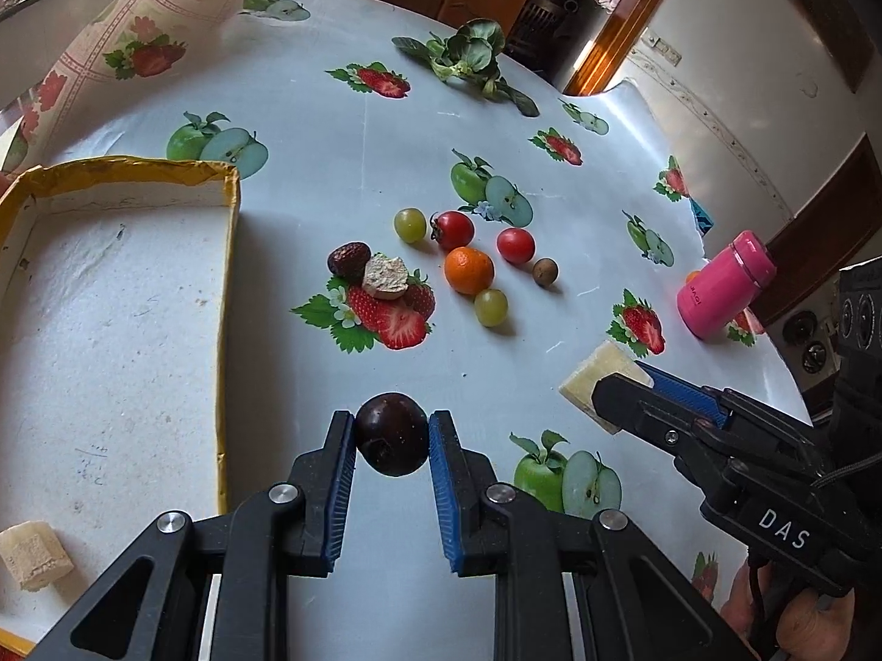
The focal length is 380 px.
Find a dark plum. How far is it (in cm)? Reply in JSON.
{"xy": [390, 421], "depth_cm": 11.5}
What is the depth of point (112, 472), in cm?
14.3
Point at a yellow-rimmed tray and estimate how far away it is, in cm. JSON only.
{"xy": [75, 394], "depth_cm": 15.4}
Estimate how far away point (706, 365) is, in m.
0.313
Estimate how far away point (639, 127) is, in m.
0.463
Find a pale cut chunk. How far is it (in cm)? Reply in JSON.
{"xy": [607, 361], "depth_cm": 14.3}
